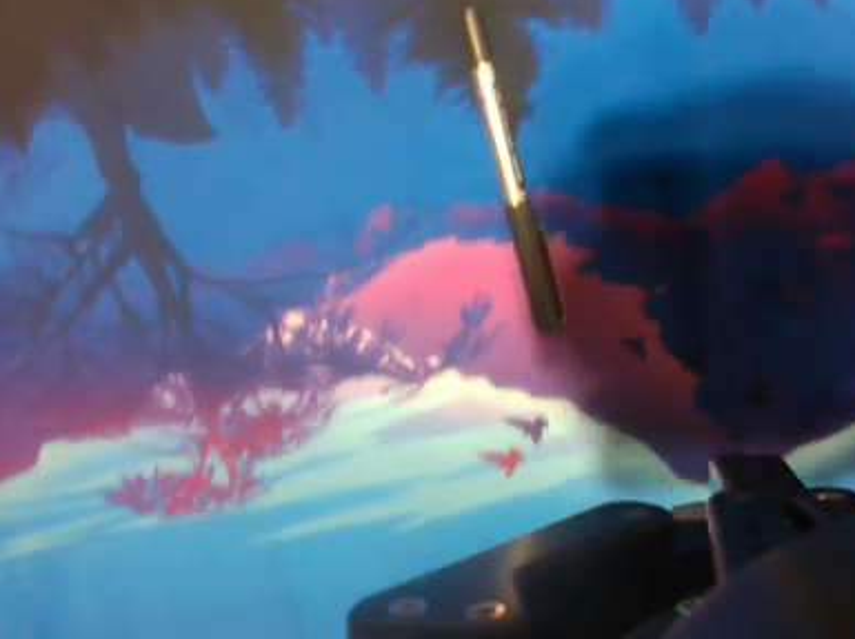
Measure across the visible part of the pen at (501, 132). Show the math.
Real span ≈ 13.8 cm
Edge pixels: (469, 7), (552, 329)
Span in pixels = √((552 - 469)² + (329 - 7)²) = 333 px
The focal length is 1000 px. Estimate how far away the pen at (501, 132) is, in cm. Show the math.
Depth = focal length · real span / span in pixels = 1000 · 13.8 / 333 = 41.4 cm
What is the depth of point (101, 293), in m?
0.422
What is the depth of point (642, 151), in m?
0.410
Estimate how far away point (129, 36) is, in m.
0.394
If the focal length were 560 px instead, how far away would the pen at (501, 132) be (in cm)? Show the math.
Depth = focal length · real span / span in pixels = 560 · 13.8 / 333 = 23.2 cm
